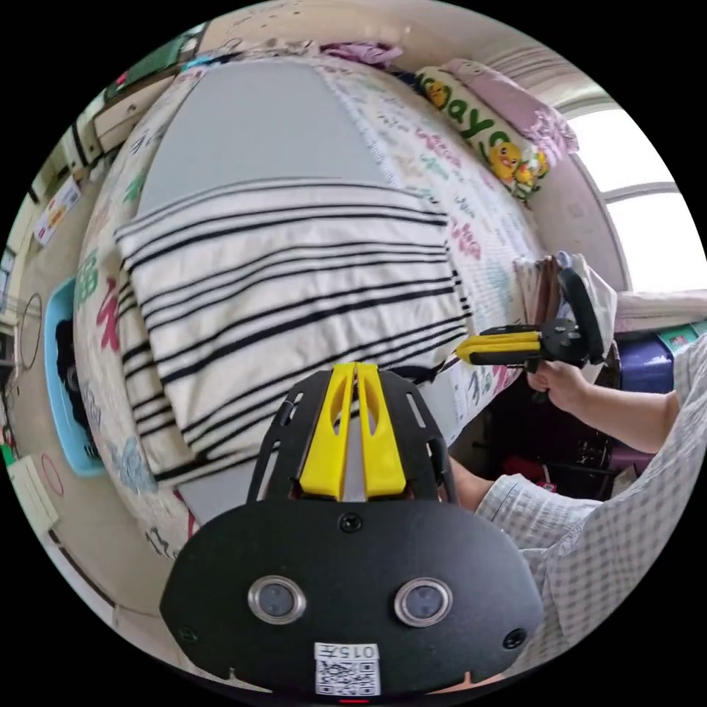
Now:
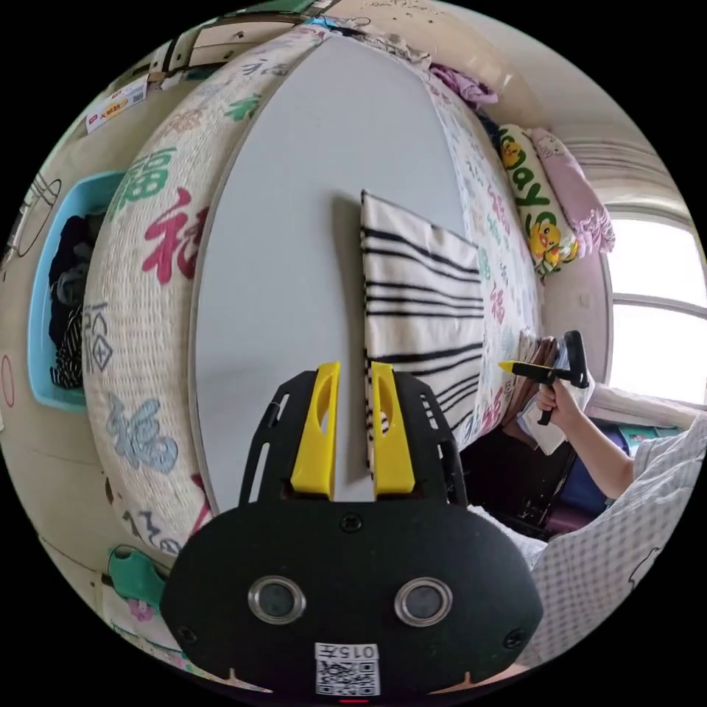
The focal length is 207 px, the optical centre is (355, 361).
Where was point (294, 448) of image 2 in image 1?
on the gripper
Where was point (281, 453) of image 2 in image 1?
on the gripper
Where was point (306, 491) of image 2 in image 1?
on the gripper
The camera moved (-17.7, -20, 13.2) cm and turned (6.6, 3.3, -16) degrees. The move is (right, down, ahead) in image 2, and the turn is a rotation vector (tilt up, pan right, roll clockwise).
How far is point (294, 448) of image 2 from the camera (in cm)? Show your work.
Match in image 1: it moves with the camera, so can't triangulate
Depth ≈ 7.2 cm
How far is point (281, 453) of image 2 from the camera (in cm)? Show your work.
Match in image 1: it moves with the camera, so can't triangulate
Depth ≈ 7.0 cm
